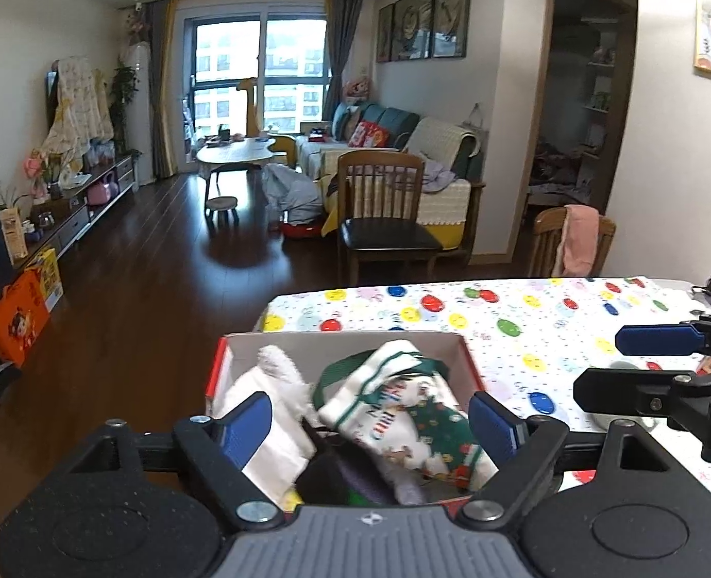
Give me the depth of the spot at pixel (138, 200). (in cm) 341.2
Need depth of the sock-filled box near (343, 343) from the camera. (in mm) 429
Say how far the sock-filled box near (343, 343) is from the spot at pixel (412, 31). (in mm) 3356
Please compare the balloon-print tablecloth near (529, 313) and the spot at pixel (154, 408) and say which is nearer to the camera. balloon-print tablecloth near (529, 313)
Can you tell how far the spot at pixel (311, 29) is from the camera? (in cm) 398.6
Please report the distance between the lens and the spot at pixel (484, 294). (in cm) 71.6
